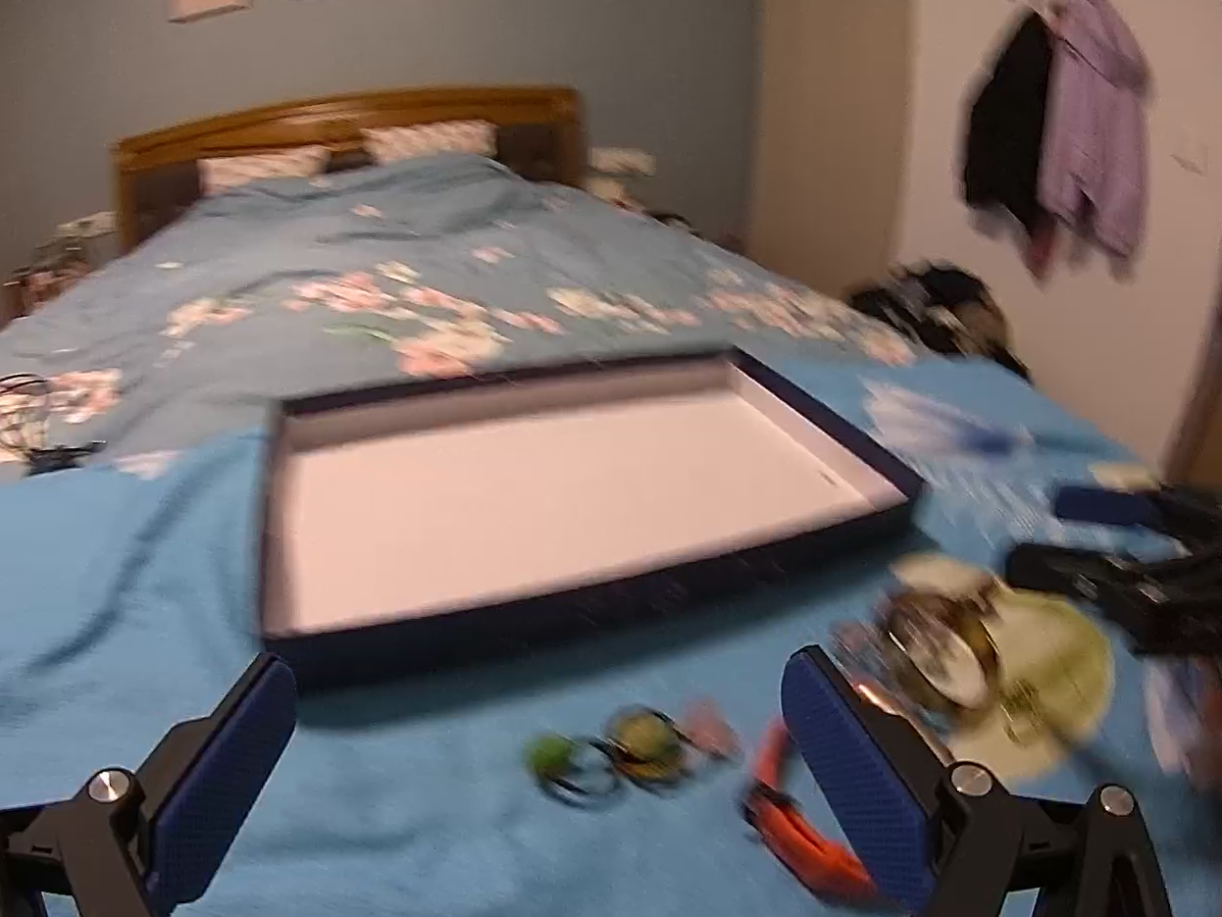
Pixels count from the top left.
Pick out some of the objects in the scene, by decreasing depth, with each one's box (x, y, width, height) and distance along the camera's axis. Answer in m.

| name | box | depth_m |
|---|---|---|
| pillow | [362, 120, 134, 46] | 1.803 |
| pillow | [199, 145, 131, 51] | 1.683 |
| white shallow box | [262, 350, 660, 338] | 0.270 |
| orange bracelet | [742, 718, 138, 184] | 0.126 |

